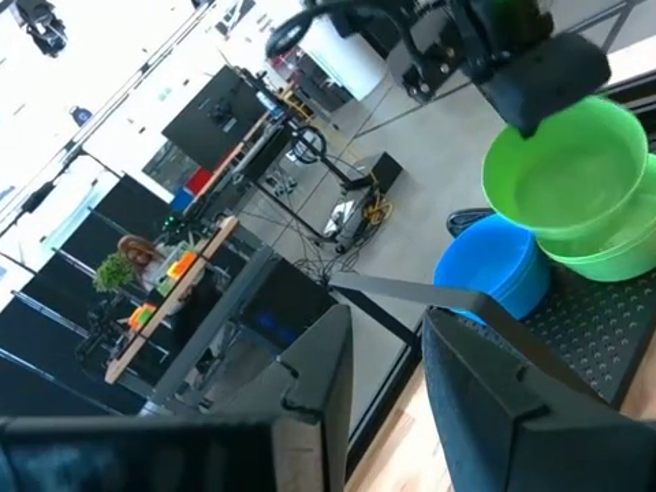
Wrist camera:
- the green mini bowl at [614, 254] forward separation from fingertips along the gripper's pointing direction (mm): 232
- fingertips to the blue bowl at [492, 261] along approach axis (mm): 373
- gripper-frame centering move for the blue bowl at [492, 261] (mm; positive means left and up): [-151, -129]
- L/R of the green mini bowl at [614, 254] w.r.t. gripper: right
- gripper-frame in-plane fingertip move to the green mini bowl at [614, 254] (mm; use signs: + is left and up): [-200, -68]
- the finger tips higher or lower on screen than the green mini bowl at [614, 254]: lower
